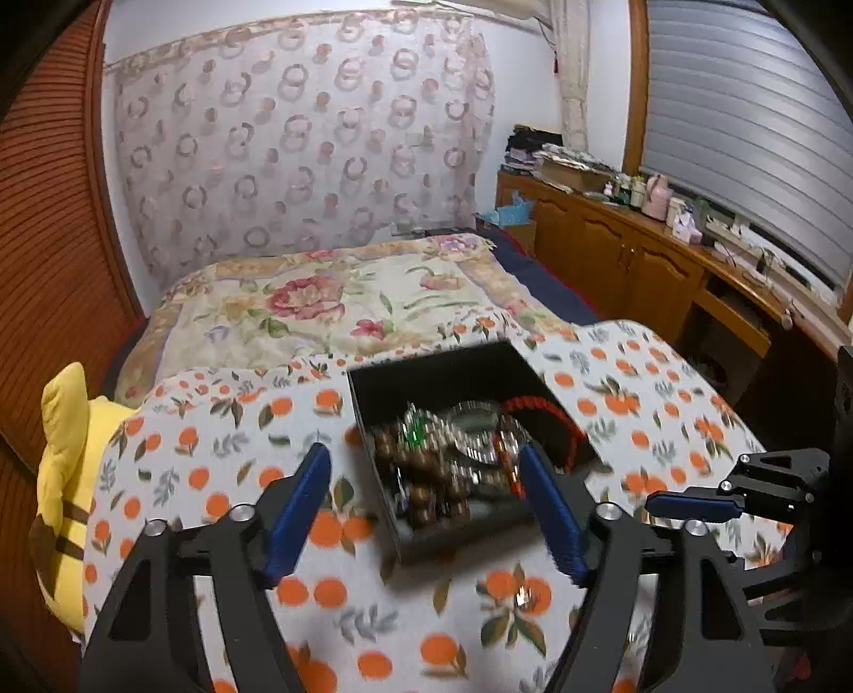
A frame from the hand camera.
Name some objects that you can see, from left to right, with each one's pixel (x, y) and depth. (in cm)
- floral bedspread: [370, 300], 96.7 cm
- black box: [437, 381], 25.3 cm
- floral bedspread: [496, 614], 14.9 cm
- wooden cabinet: [557, 247], 165.8 cm
- cardboard box: [579, 180], 137.8 cm
- wooden cabinet: [604, 244], 134.9 cm
- pink thermos: [658, 193], 115.9 cm
- wooden cabinet: [661, 285], 110.3 cm

